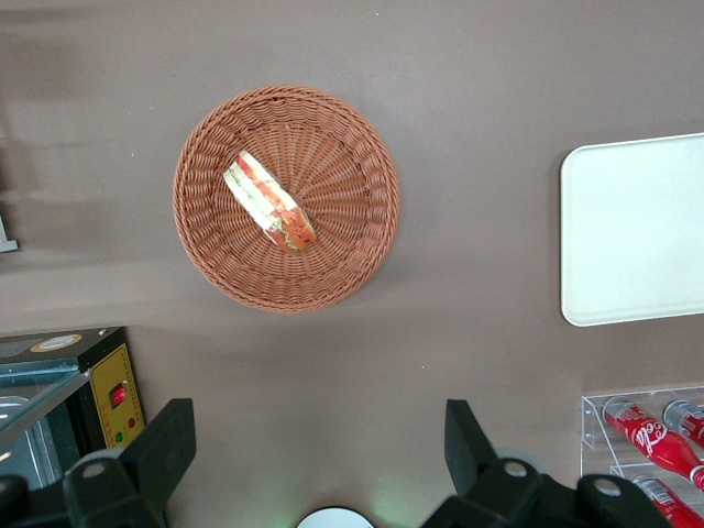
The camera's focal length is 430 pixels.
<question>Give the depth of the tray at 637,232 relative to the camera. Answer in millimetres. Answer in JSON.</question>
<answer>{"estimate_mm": 622}</answer>
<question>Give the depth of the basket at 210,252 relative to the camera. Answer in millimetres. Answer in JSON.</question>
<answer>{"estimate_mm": 585}</answer>
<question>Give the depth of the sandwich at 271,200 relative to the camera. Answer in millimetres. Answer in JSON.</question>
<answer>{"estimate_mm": 495}</answer>
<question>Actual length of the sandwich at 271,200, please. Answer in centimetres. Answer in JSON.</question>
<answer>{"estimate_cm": 14.4}</answer>
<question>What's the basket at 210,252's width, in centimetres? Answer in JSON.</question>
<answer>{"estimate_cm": 29.4}</answer>
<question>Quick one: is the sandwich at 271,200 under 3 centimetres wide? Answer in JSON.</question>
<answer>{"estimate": false}</answer>
